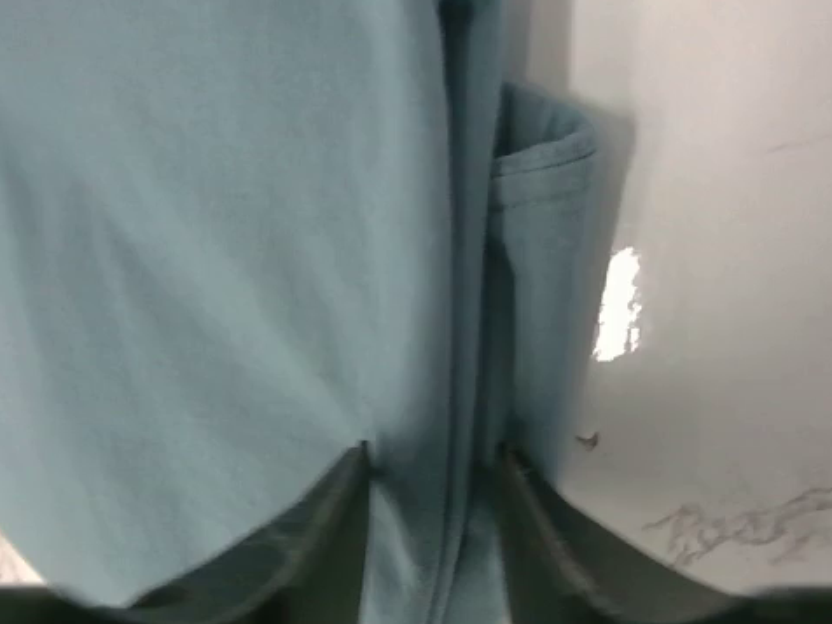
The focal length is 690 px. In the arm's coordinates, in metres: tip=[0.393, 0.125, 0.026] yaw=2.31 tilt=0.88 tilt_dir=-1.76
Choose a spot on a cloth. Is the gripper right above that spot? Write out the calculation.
Cloth: pixel (194, 175)
Spot straight below the gripper: (433, 465)
Offset right in the image ~ -0.067 m
Offset up in the image ~ 0.064 m
Image right, in the arm's axes = (cos(yaw), sin(yaw)) = (cos(2.31), sin(2.31)) = (-0.674, 0.739)
Image up, in the arm's axes = (-sin(yaw), cos(yaw)) = (-0.739, -0.674)
Move = offset right * image right + offset up * image up = -0.067 * (-0.674, 0.739) + 0.064 * (-0.739, -0.674) = (-0.002, -0.093) m
New position = tip + move = (0.393, 0.125) + (-0.002, -0.093) = (0.391, 0.032) m
Distance to move = sqrt((-0.002)**2 + (-0.093)**2) = 0.093 m
Lined up (within 0.02 m)? 0.093 >= 0.02, so no
